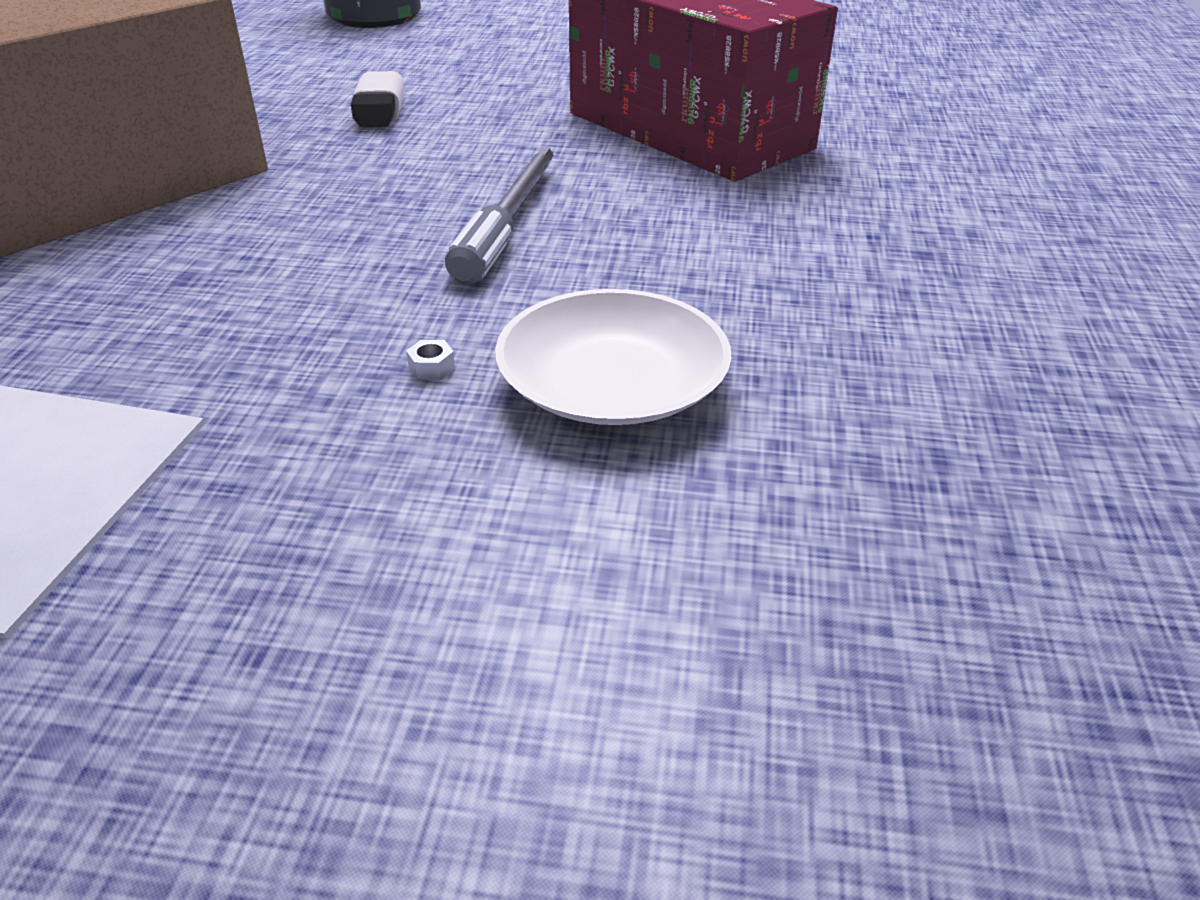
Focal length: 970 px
the screwdriver seen at (492, 226) camera depth (m):
0.444
the box seen at (704, 76) farther than the nut seen at (430, 359) by (m):
0.136
depth at the bowl seen at (613, 355) (m):
0.386
